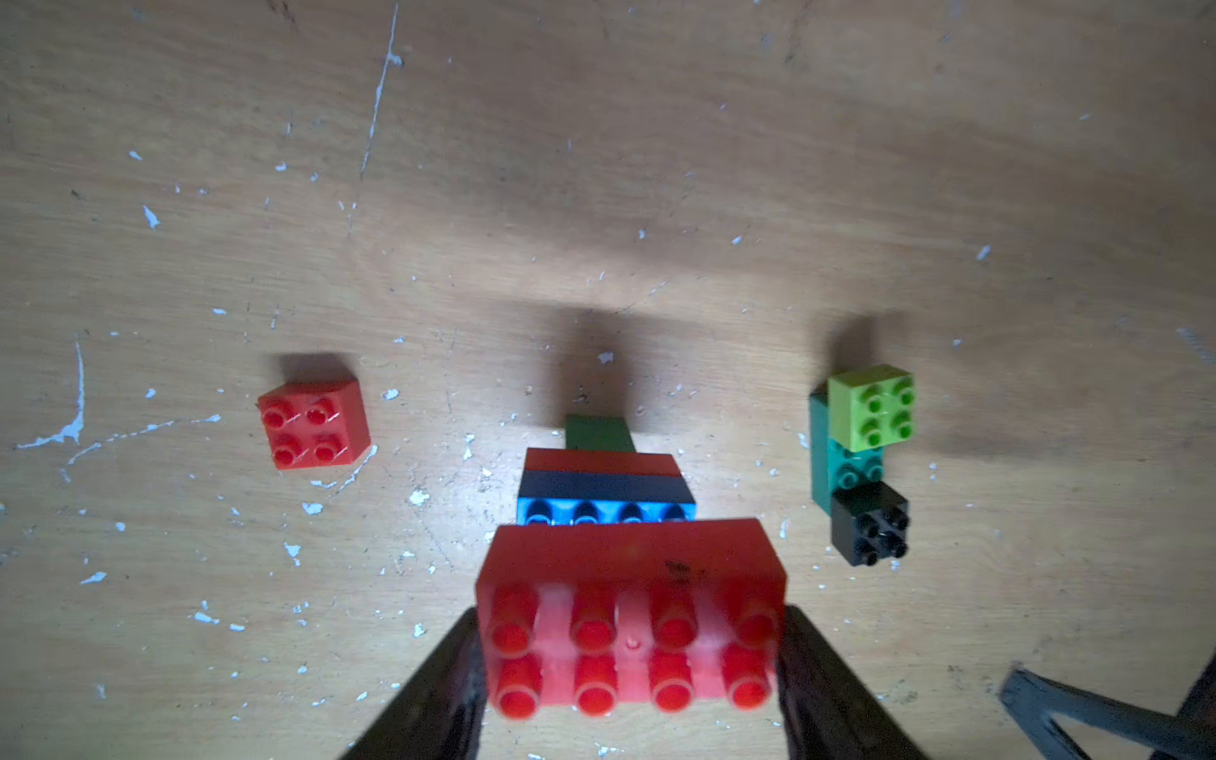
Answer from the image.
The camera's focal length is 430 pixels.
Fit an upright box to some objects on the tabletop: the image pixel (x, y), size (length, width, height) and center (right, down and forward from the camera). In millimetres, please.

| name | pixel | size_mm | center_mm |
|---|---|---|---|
| stacked toy brick tower | [860, 413] | [96, 37, 42] | [129, 38, 223] |

